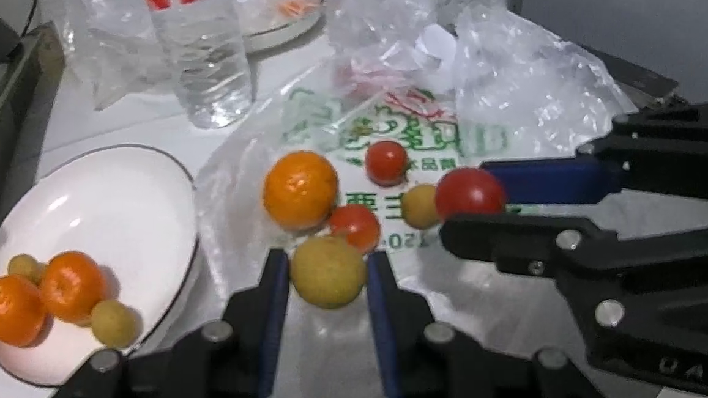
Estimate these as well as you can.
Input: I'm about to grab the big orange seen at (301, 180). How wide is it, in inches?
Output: Roughly 1.6 in.
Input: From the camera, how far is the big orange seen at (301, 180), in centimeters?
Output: Estimated at 19.7 cm.
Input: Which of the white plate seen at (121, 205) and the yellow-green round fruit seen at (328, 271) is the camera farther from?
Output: The white plate lies farther out.
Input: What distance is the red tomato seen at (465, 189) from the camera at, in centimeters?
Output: 12.8 cm.
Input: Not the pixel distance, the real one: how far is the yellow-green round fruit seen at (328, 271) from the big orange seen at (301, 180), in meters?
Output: Somewhere around 0.090 m.
